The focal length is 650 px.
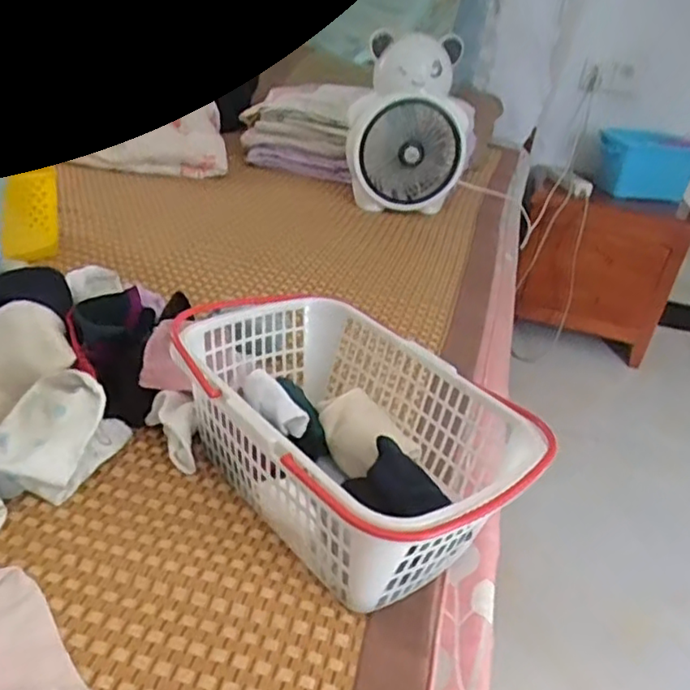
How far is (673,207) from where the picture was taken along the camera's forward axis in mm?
1954

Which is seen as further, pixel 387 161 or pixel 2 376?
pixel 387 161

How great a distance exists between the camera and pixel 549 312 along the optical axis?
75.59 inches

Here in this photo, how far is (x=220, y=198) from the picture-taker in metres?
1.225

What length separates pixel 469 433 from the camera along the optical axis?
0.533 m

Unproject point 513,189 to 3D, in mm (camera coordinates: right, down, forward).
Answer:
(403, -372, 1553)

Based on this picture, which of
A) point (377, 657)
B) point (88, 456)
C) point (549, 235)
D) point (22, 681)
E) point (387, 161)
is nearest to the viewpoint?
point (22, 681)

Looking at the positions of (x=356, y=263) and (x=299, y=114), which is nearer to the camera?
(x=356, y=263)

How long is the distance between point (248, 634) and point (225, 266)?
0.609 meters

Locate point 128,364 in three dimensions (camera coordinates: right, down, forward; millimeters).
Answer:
(-206, 18, 618)

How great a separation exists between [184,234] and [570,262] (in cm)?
122.4

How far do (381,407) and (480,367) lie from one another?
9.40 inches

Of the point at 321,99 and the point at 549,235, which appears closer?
the point at 321,99

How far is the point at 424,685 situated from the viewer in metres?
0.424

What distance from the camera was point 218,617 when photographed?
437mm

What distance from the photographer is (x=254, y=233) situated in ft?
3.515

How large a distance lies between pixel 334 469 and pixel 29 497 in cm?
24.6

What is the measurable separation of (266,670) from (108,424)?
25.4cm

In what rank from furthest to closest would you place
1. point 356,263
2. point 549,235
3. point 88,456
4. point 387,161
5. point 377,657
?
1. point 549,235
2. point 387,161
3. point 356,263
4. point 88,456
5. point 377,657

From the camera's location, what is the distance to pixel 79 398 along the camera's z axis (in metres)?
0.526

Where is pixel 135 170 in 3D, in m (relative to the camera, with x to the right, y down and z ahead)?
(-0.416, -0.348, 1.293)

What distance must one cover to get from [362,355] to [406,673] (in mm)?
278

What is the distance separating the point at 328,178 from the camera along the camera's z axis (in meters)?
1.385
